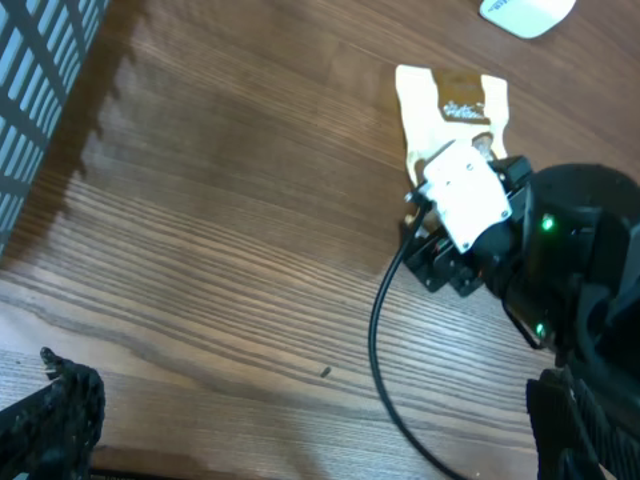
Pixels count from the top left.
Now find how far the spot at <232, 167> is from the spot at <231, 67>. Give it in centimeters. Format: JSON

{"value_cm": 9.5}

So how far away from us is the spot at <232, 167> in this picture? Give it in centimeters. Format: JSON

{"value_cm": 41.1}

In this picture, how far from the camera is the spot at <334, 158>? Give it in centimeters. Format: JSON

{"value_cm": 44.5}

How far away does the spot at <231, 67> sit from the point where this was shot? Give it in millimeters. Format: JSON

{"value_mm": 408}

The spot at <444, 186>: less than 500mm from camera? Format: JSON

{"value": true}

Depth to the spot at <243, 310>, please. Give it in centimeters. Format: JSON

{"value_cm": 41.6}

